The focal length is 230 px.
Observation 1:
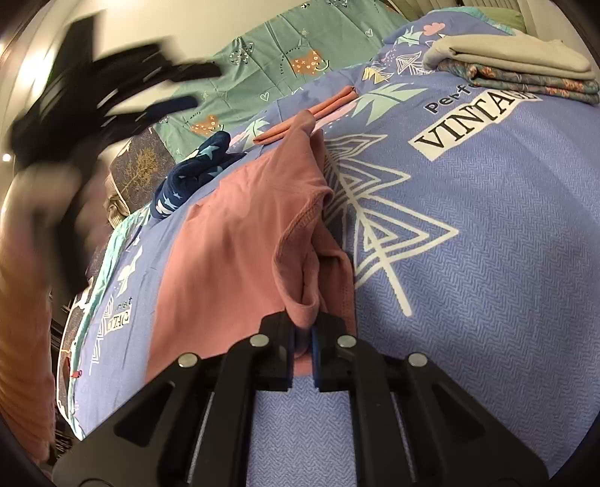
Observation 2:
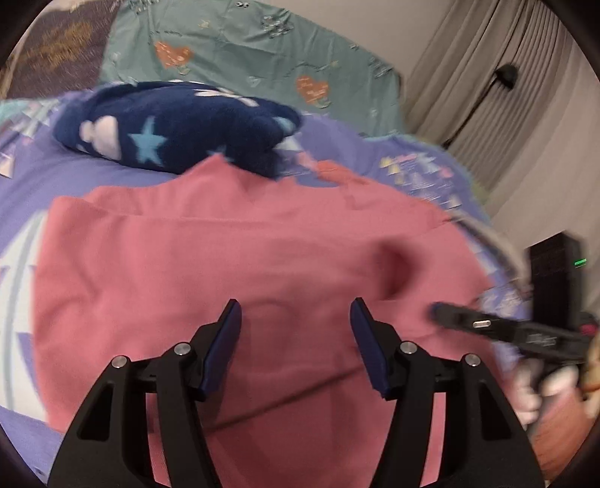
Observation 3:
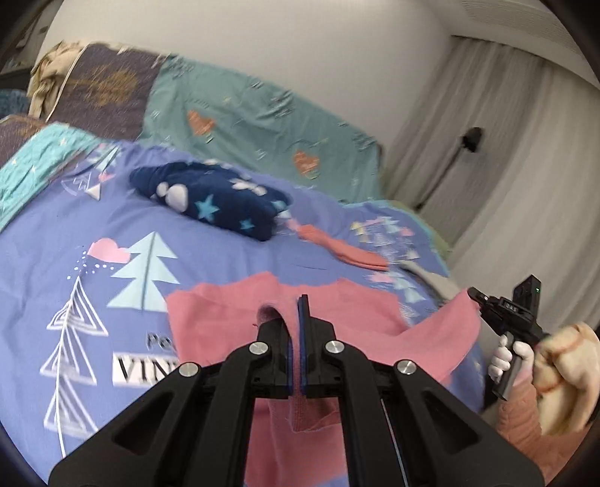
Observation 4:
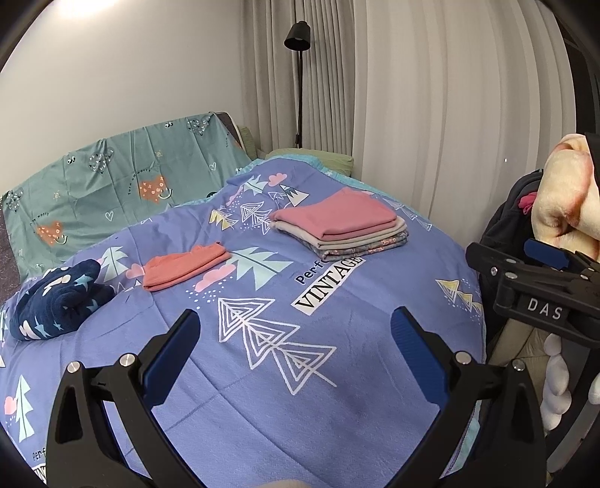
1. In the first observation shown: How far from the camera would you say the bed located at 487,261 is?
Around 9.0 centimetres
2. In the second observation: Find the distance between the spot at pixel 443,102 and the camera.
Around 103.0 centimetres
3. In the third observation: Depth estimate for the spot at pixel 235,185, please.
Around 47.5 centimetres
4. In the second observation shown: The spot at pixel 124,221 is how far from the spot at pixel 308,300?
Around 14.4 centimetres
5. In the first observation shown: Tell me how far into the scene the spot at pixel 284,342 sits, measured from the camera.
Around 8.0 centimetres
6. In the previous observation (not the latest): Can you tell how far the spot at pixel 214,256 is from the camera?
Around 36.7 centimetres
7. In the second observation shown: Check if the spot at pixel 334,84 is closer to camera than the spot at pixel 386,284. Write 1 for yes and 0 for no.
0
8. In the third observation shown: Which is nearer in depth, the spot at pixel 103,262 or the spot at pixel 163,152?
The spot at pixel 103,262
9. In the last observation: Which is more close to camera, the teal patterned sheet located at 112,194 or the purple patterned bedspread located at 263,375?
The purple patterned bedspread
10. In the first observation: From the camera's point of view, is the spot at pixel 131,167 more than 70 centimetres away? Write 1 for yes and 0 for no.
1
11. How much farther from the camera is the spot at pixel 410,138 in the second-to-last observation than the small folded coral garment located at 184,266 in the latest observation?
109.4 centimetres
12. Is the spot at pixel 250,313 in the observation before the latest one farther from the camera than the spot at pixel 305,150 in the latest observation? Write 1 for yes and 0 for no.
0
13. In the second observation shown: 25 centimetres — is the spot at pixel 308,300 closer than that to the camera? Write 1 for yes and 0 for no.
1
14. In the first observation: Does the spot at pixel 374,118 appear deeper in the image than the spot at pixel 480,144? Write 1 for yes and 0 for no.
1
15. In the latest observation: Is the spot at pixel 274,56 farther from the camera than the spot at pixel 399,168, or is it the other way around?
The spot at pixel 274,56
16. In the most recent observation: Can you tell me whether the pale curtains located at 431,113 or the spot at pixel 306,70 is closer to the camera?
The pale curtains located at 431,113
